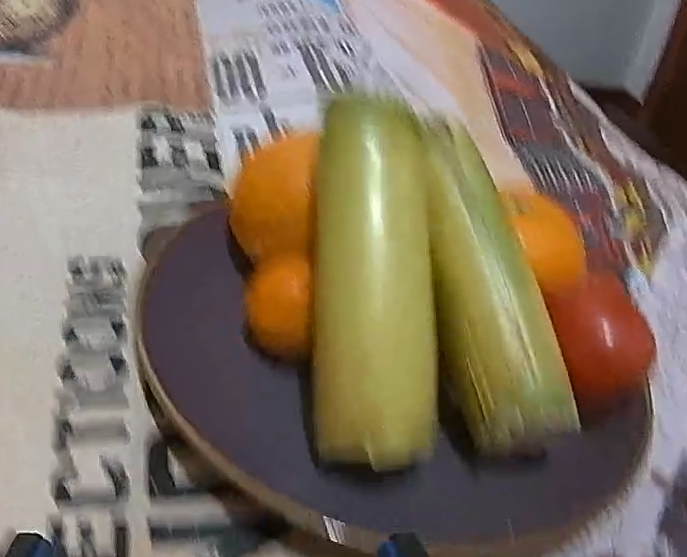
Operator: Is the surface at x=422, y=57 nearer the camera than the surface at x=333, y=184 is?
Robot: nope
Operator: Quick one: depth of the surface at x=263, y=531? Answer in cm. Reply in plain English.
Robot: It's about 16.2 cm away.
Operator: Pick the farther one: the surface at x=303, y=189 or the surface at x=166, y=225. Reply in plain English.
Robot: Looks like the surface at x=166, y=225.
